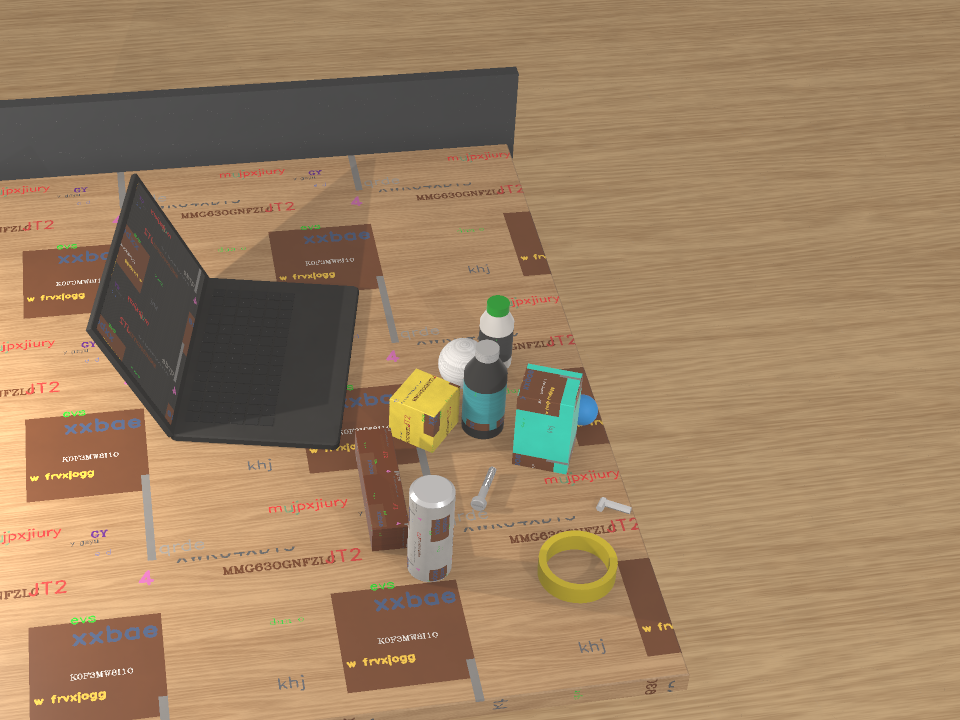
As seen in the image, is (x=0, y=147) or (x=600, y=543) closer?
(x=600, y=543)

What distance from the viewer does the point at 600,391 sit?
3.44m

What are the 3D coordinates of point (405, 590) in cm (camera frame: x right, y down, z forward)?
(-8.8, 27.1, 218.0)

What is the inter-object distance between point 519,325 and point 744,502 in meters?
0.86

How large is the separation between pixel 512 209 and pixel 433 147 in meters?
0.19

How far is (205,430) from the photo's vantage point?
2.35 metres

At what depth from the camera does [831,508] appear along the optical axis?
3.24 meters

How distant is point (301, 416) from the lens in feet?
7.79

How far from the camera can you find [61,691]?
204.8 cm

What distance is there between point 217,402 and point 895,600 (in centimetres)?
129.5

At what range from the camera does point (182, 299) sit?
2474 millimetres

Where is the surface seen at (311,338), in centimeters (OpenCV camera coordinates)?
(-22.6, -2.9, 248.7)

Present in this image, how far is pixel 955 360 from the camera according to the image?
3.55 m

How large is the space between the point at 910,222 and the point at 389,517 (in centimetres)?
199.7

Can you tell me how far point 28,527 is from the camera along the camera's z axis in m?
2.23

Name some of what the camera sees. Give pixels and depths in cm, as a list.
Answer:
- bolt (480,499): 227.0 cm
- can (430,528): 212.5 cm

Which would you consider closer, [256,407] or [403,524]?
[403,524]

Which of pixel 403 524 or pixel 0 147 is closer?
pixel 403 524
